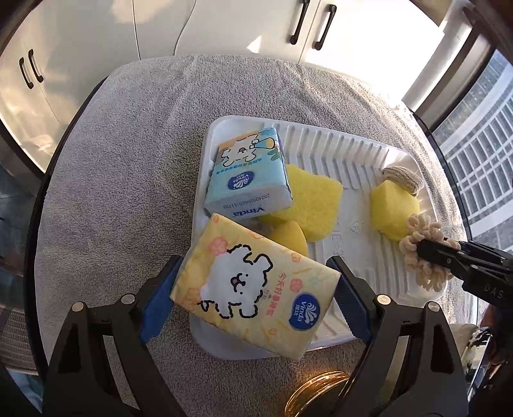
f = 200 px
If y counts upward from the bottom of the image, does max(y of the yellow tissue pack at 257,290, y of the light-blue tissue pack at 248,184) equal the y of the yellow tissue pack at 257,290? No.
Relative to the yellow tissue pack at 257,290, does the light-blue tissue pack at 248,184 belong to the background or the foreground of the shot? The background.
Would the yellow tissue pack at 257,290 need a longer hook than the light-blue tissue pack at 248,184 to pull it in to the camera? No.
